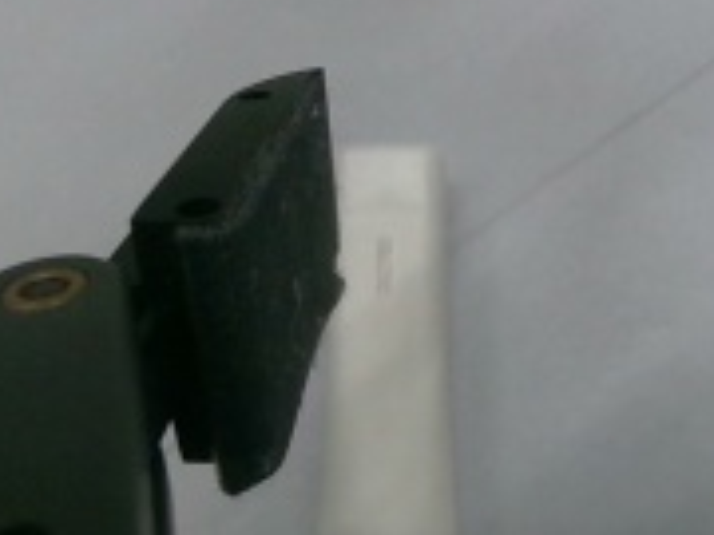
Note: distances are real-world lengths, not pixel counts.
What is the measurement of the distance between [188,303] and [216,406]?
11 millimetres

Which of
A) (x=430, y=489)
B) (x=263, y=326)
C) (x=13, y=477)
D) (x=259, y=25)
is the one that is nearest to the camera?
(x=13, y=477)

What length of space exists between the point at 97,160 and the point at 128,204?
12mm

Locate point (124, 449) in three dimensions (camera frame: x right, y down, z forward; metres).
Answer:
(-0.016, 0.013, 0.065)

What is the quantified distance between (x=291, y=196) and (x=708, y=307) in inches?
3.83

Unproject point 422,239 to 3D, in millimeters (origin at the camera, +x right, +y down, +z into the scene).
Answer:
(12, -5, 151)

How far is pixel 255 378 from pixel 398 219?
69mm

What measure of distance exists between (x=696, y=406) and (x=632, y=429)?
0.042 feet

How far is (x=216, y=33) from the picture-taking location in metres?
0.19

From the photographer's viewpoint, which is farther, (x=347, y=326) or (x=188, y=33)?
(x=188, y=33)

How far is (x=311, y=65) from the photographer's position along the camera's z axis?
0.18m

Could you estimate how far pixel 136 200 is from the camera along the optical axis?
0.606 feet

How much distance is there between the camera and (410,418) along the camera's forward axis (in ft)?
0.49

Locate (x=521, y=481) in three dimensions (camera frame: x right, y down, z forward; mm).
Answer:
(31, 40, 161)

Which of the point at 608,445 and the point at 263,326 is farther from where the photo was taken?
the point at 608,445

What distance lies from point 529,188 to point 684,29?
0.152 ft

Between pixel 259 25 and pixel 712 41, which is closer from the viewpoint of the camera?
pixel 712 41

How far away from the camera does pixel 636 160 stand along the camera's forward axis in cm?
16.5

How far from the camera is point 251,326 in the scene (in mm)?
86

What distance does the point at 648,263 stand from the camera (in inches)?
6.37

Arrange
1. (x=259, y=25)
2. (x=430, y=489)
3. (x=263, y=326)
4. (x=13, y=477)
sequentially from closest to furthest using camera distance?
1. (x=13, y=477)
2. (x=263, y=326)
3. (x=430, y=489)
4. (x=259, y=25)

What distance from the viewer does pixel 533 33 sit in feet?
0.57

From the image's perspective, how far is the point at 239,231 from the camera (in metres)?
0.08
